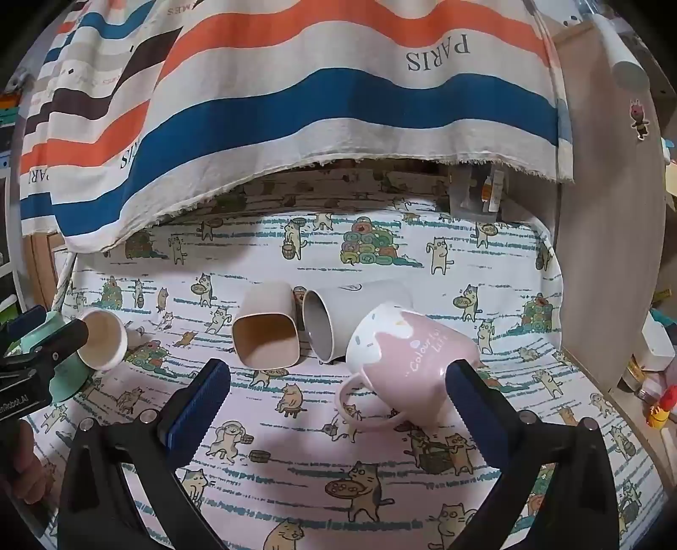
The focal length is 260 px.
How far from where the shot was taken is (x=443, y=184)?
448 millimetres

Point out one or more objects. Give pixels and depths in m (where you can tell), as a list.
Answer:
- beige cup [267,334]: 0.306 m
- wooden panel [609,212]
- pink mug [406,356]: 0.180 m

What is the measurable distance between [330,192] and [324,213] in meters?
0.122

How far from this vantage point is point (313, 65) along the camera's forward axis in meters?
0.212

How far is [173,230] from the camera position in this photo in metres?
0.346

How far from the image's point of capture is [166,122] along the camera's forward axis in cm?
20.2

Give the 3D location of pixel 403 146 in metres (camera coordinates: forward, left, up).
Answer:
(0.311, -0.088, 0.191)

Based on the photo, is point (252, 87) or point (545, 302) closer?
point (252, 87)

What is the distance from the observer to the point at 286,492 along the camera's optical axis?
0.440ft

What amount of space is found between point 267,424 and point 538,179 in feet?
1.672

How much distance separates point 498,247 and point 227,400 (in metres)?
0.393

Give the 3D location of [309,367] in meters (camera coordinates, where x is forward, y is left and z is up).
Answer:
(0.277, 0.032, -0.090)

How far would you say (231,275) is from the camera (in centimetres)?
35.9

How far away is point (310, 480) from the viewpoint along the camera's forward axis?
14.5 cm

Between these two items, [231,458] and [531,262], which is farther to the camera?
[531,262]

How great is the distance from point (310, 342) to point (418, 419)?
17.1 centimetres

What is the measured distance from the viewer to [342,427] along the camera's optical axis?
0.642ft

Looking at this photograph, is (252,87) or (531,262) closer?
(252,87)
